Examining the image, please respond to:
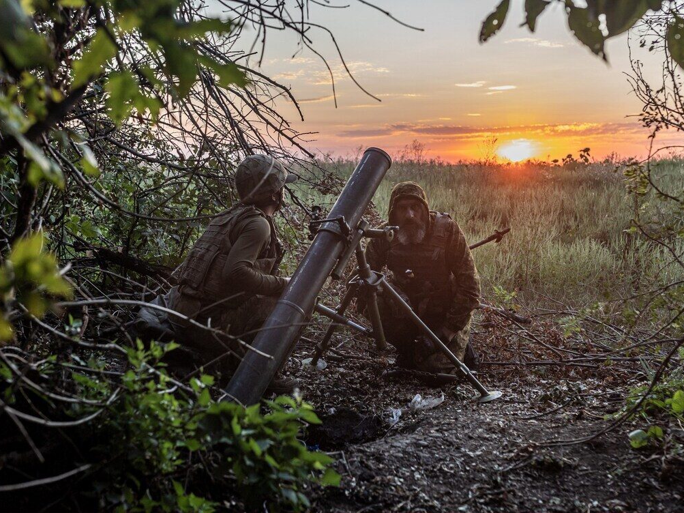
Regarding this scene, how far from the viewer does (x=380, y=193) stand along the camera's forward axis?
12.5 metres

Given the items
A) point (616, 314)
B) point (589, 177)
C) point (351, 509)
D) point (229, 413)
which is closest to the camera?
point (229, 413)

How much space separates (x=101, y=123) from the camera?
4355 mm

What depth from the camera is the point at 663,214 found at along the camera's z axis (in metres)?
10.0

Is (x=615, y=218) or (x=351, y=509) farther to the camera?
(x=615, y=218)

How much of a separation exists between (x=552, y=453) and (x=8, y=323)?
259 cm

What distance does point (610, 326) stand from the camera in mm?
5483

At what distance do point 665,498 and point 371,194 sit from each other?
2.18 meters

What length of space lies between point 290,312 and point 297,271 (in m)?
0.29

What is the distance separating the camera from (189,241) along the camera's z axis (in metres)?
5.29

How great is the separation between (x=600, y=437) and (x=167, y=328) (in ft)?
8.77

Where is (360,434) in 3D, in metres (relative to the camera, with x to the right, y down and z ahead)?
(0.11, 1.09, 3.62)

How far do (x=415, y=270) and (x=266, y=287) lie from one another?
1590 millimetres

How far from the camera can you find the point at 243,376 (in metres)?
2.89

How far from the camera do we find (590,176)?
51.1ft

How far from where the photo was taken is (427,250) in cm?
484

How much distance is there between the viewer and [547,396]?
4113 mm

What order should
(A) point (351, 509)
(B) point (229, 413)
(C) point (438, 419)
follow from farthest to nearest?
(C) point (438, 419) > (A) point (351, 509) > (B) point (229, 413)

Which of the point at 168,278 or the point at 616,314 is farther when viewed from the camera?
the point at 616,314

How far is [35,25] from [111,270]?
2.71 metres

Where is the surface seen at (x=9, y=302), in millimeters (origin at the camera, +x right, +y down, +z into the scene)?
(-828, 115, 1452)

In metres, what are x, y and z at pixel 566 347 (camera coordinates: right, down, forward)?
(2.04, 0.83, 5.38)

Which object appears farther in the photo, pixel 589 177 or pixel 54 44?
pixel 589 177
